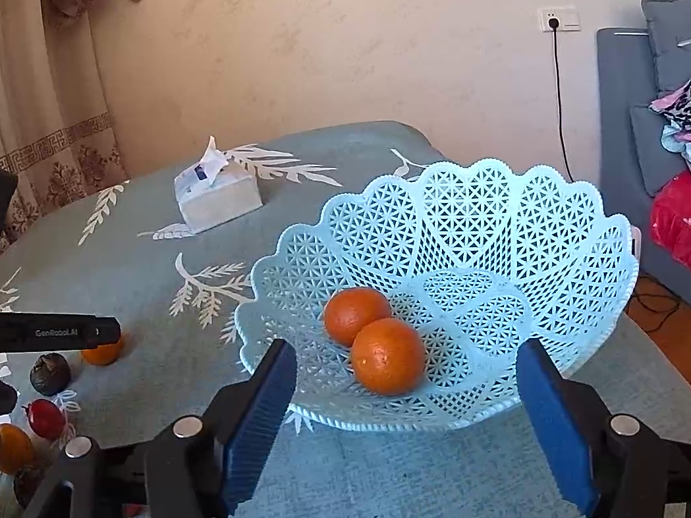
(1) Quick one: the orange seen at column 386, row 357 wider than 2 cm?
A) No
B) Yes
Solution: B) Yes
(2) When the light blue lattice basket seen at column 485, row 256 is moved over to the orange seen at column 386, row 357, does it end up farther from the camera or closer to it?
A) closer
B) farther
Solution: A) closer
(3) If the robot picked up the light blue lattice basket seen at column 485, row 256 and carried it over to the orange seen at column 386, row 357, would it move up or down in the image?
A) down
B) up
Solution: A) down
